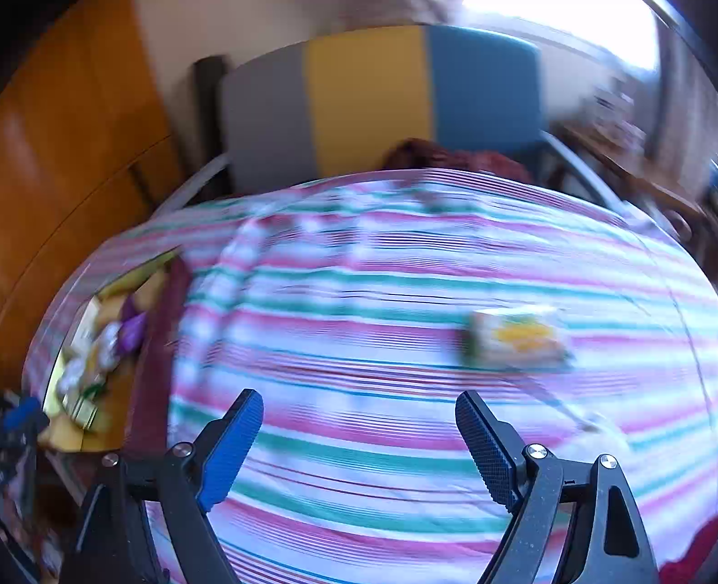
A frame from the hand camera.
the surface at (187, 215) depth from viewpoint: 19.5 inches
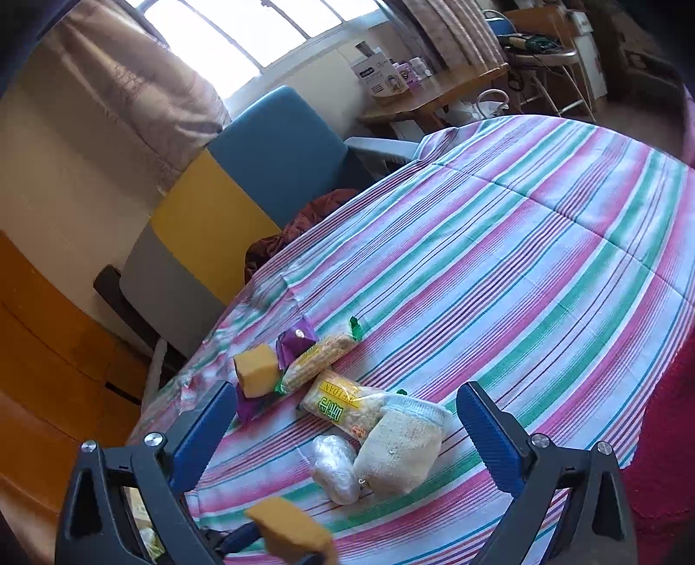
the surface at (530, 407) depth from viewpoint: 5.8 inches
